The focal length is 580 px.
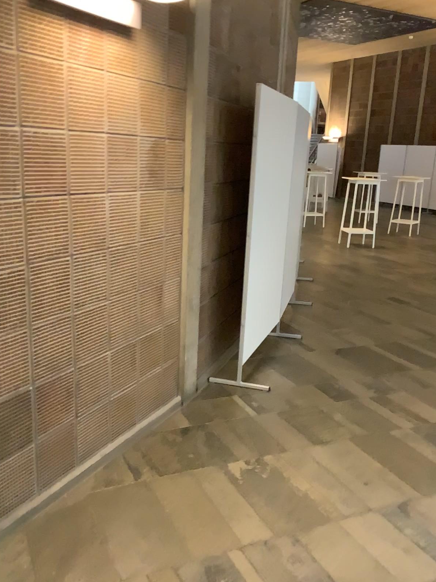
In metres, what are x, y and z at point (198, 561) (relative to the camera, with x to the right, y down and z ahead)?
(-0.08, 1.05, 2.22)

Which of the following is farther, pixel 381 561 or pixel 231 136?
pixel 231 136

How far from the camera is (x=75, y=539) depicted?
2.33m

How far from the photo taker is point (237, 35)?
12.7 feet

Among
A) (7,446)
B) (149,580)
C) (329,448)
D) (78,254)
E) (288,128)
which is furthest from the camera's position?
(288,128)

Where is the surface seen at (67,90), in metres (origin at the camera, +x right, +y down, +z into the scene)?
(-0.59, -0.79, 2.33)

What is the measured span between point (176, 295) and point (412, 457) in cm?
158

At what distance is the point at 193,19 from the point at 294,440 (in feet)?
7.68

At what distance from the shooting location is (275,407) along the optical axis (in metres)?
3.63

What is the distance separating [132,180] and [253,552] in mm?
1756

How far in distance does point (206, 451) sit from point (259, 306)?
5.43 ft

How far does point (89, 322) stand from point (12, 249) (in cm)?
59

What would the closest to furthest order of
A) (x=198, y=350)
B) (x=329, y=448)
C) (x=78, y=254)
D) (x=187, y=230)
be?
(x=78, y=254)
(x=329, y=448)
(x=187, y=230)
(x=198, y=350)

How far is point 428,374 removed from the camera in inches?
168

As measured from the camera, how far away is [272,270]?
464cm

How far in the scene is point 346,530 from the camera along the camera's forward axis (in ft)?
7.94

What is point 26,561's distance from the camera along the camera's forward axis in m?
2.19

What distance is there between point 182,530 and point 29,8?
6.82 ft

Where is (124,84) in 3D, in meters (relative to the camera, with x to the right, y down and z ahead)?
(-0.42, -0.93, 2.66)

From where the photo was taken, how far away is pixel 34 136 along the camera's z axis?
2204 millimetres

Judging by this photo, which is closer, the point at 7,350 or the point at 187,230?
the point at 7,350

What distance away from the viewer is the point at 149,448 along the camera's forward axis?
3.06 meters

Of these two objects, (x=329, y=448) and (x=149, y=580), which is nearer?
(x=149, y=580)
